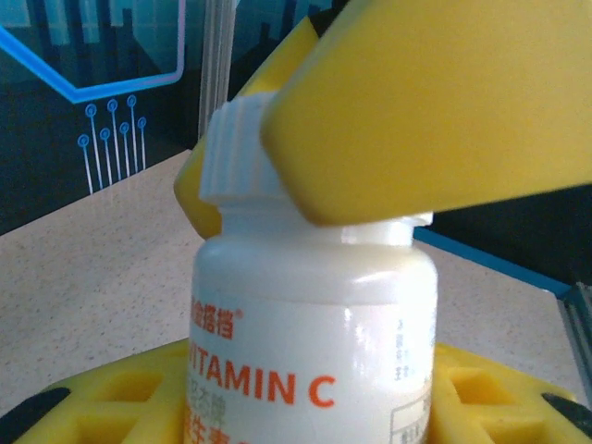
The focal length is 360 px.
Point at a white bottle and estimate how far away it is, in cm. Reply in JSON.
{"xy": [313, 319], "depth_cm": 5.1}
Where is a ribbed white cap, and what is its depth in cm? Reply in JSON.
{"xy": [237, 171], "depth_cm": 5.7}
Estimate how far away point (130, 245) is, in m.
0.470
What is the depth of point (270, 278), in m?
0.052
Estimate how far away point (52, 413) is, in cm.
5.7
